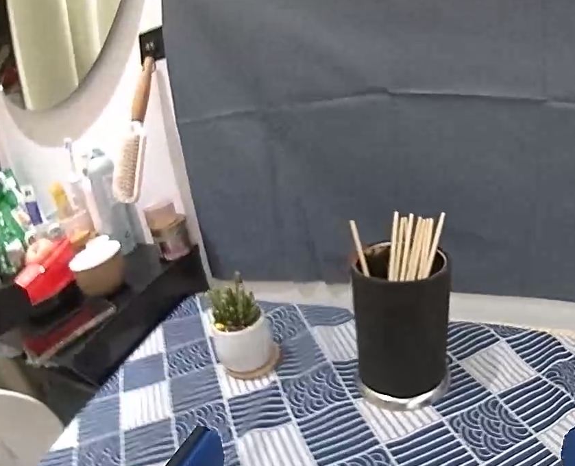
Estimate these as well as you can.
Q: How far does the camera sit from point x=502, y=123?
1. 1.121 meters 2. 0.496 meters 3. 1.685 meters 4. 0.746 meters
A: 2.
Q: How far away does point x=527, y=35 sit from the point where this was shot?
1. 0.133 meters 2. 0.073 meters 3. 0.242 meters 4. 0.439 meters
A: 4.
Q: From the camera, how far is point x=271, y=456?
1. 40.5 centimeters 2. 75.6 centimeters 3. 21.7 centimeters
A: 1.
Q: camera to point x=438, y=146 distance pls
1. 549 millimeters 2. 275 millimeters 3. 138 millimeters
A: 1.
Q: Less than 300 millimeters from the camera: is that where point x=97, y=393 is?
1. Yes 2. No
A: 2.
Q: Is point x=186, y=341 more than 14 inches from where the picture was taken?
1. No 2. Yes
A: 2.
